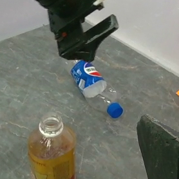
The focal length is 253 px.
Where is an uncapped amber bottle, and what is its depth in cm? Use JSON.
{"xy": [51, 160], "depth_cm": 32.9}
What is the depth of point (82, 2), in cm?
35.5
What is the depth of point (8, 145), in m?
0.501
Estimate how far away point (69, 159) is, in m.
0.346
